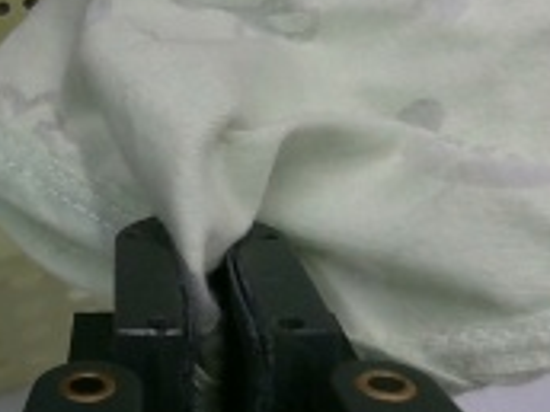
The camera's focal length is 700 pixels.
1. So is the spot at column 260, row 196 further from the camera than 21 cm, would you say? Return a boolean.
false
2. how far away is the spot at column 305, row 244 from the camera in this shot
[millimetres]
103
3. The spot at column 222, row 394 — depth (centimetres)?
9.0
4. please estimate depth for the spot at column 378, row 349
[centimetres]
10.5
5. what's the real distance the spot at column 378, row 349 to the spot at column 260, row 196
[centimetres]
2.9
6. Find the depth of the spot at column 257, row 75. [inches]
4.2
